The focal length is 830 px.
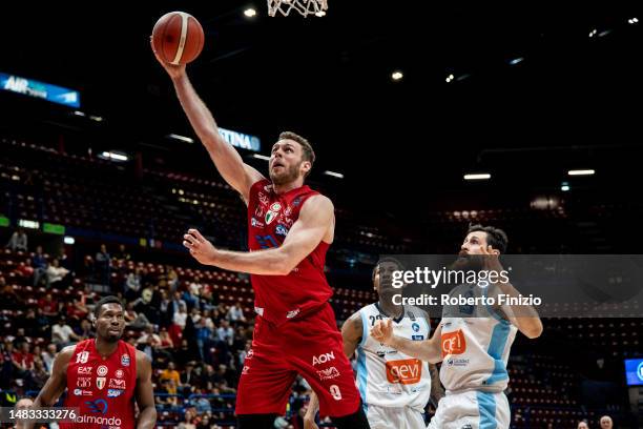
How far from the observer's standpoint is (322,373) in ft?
14.2

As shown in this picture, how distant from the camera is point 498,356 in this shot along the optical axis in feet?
16.9

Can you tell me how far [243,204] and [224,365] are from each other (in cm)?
1097

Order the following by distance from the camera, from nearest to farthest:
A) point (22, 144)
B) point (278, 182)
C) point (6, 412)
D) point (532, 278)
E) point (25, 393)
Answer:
1. point (278, 182)
2. point (6, 412)
3. point (25, 393)
4. point (22, 144)
5. point (532, 278)

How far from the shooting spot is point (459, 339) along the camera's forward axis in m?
5.22

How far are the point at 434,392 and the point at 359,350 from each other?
75 centimetres

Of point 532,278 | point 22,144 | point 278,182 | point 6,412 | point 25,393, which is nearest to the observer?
point 278,182

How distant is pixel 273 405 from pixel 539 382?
20.2 metres

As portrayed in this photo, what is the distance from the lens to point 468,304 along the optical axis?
17.1 feet

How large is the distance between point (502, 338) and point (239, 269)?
2072 millimetres

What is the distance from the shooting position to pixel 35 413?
5590 mm

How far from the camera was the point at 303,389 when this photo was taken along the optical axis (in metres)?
16.7

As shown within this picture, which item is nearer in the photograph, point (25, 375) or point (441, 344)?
point (441, 344)

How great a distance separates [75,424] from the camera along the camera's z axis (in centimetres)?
564

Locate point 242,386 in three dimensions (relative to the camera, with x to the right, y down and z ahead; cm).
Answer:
(-42, 91, 439)

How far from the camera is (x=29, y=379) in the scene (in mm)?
12250

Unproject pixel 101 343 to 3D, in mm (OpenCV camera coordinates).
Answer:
(-1603, 937, 6031)

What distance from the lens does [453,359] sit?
204 inches

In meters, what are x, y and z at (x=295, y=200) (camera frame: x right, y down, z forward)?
(-0.14, -0.08, 4.51)

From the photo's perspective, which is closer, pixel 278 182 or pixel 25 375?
pixel 278 182

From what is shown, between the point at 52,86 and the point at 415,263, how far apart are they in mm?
12108

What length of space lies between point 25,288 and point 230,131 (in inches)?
411

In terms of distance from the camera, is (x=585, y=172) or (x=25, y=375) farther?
(x=585, y=172)
